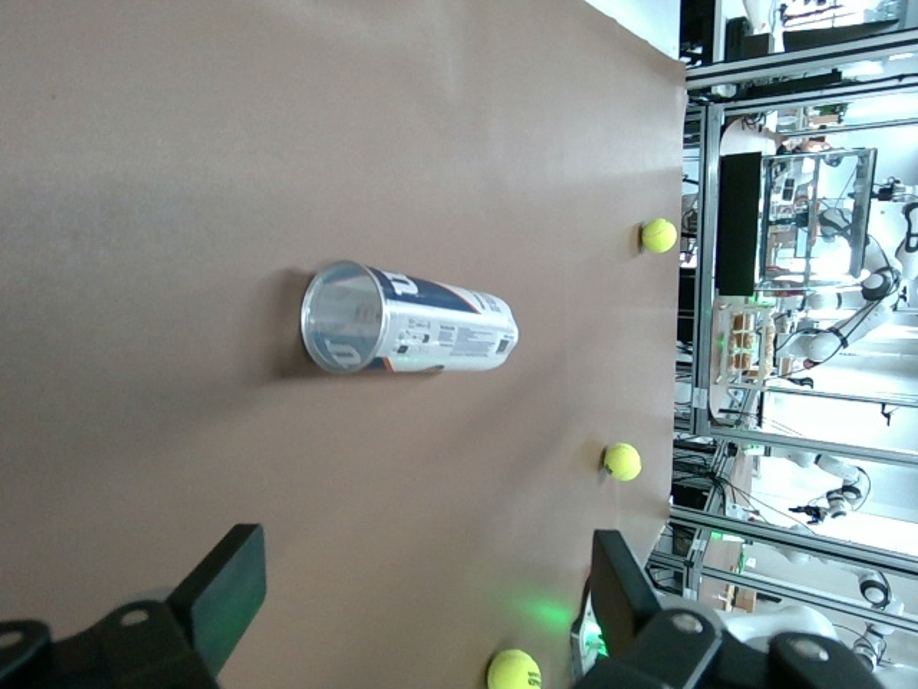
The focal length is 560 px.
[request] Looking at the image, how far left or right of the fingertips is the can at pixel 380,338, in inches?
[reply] The horizontal offset in the image from the tool tip to the can at pixel 380,338 is 1.9 inches left.
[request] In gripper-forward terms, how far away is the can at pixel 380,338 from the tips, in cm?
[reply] The forward distance from the fingertips along the tool axis to the can at pixel 380,338 is 22.6 centimeters.
